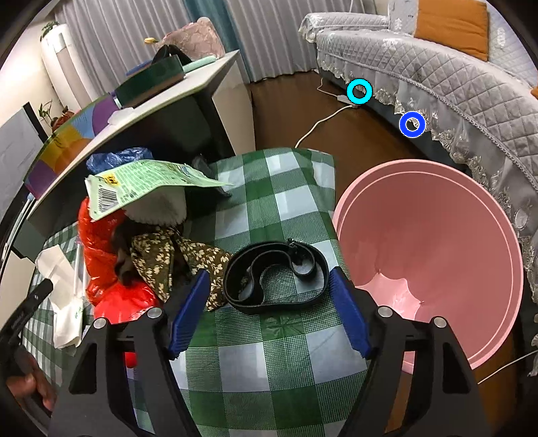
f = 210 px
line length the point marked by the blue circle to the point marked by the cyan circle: 44 cm
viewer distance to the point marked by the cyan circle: 79 cm
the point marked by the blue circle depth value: 50 cm
